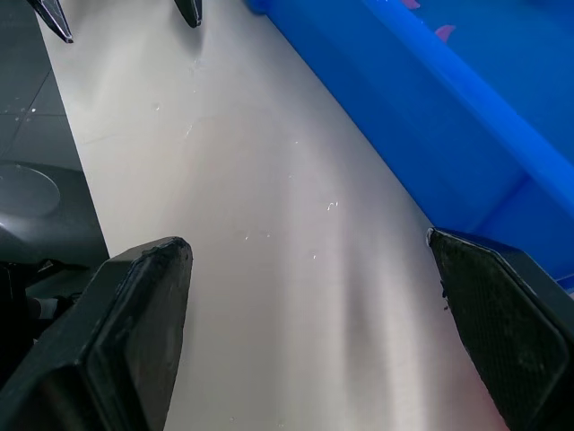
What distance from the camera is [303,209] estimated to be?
16.7 centimetres

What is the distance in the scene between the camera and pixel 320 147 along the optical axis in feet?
0.599

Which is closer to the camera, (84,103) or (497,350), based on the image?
(497,350)

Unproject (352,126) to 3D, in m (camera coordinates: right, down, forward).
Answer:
(0.035, -0.046, 0.187)

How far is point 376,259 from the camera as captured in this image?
0.502ft

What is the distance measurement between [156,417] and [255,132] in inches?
5.78

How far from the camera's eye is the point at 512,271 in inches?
2.56

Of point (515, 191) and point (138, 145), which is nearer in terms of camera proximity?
point (515, 191)

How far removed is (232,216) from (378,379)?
0.093 metres

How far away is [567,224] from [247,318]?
112 mm

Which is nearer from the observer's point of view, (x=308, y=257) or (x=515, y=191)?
(x=515, y=191)

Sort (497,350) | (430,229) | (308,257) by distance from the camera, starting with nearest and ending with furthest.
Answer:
(497,350)
(430,229)
(308,257)

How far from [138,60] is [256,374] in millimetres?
197

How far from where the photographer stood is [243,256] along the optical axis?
6.22 inches

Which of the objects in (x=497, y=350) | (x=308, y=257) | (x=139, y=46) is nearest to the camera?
(x=497, y=350)

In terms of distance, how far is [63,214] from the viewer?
31.6 centimetres

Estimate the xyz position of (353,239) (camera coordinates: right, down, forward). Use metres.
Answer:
(0.030, 0.012, 0.158)

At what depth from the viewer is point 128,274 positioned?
6.6 centimetres

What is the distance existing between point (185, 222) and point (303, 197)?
58 millimetres

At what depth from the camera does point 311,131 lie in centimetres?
18.7

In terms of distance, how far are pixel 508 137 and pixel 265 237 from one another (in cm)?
10.2

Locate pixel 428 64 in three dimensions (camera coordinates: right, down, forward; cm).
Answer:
(4.4, -4.7, 10.9)

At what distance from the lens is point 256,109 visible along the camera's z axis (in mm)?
195
